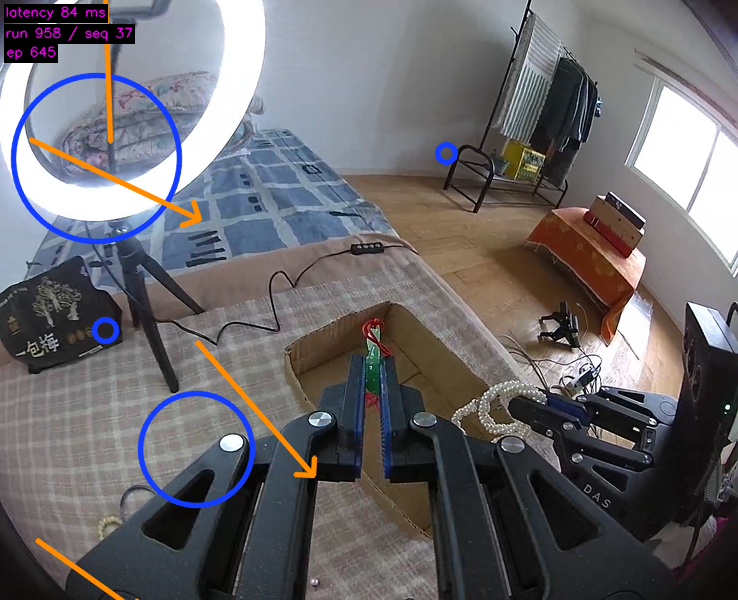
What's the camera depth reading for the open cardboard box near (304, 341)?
31.0 cm
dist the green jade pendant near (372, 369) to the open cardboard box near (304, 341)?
20.9 cm
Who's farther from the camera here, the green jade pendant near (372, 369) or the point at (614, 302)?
the point at (614, 302)
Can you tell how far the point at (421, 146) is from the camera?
177.7 cm
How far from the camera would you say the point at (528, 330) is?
99.3 cm
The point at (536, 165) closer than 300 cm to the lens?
yes
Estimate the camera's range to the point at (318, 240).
57.4 cm
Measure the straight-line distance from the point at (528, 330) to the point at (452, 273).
39.6 cm
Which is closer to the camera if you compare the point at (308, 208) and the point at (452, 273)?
the point at (308, 208)
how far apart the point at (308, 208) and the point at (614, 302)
154.0 cm
